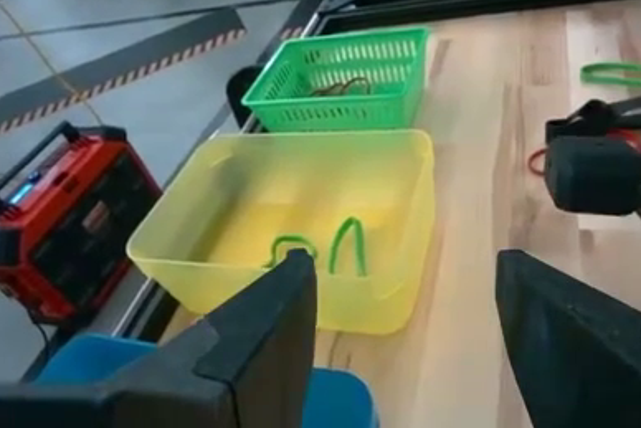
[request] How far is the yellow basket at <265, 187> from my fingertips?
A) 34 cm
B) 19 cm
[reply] A
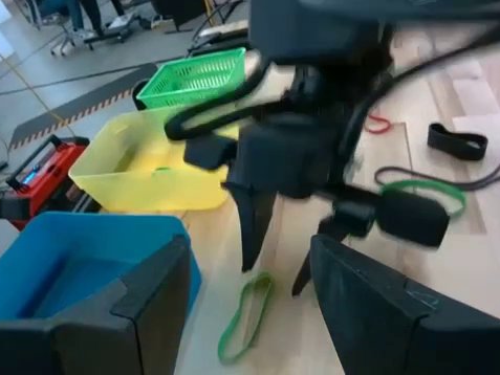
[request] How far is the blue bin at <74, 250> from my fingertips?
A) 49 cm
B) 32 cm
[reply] B
